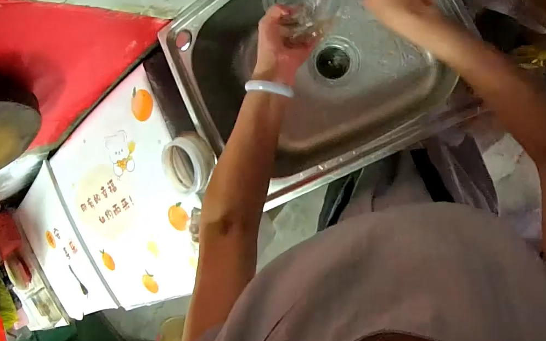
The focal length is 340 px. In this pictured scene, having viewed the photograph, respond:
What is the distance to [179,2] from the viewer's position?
0.507 meters

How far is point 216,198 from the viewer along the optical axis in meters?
0.388

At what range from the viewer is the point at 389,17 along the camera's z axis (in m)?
0.311

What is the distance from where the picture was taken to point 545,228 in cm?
20.2

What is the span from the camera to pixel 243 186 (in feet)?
1.275

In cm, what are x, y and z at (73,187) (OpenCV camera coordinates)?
(-56.5, 5.1, 82.3)

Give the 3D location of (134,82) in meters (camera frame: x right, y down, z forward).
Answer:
(-0.303, -0.181, 0.660)

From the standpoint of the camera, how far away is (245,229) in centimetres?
38.6

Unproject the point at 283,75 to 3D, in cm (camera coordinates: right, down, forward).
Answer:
(1.1, -11.8, 41.3)

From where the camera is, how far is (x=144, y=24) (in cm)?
52.9

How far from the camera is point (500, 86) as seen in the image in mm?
255

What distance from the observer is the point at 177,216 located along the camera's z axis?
686mm
